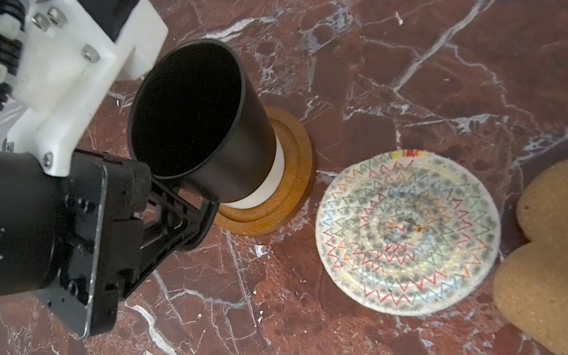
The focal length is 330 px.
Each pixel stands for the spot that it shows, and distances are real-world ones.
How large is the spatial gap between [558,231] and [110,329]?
0.24 metres

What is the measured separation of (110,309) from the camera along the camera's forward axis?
4.48 inches

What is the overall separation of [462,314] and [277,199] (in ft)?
0.45

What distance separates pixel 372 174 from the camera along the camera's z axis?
0.840 feet

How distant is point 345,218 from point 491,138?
9.9 cm

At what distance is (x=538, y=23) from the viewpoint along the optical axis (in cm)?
25.6

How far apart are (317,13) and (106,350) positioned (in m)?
0.37

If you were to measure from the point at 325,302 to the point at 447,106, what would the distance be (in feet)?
0.50

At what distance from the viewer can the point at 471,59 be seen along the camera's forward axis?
264mm

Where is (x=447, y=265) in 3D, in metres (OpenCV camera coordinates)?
(0.097, 0.052, 0.222)

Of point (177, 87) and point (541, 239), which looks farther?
point (177, 87)

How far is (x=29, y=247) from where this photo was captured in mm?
105

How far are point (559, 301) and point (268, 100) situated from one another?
0.772ft

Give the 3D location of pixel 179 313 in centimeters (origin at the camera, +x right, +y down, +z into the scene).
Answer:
(-9.7, 11.9, 28.4)

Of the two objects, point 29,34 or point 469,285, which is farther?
point 469,285

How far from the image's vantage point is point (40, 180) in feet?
0.37

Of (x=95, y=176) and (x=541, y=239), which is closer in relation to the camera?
(x=95, y=176)

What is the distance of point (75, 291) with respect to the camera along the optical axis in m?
0.11

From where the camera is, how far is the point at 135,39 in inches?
5.79

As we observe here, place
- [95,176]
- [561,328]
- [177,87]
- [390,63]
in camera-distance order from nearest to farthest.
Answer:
1. [95,176]
2. [561,328]
3. [177,87]
4. [390,63]

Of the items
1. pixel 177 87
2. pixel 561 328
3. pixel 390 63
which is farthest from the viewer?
pixel 390 63

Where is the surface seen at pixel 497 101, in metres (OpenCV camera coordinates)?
(0.132, -0.043, 0.250)

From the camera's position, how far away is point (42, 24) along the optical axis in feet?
0.40
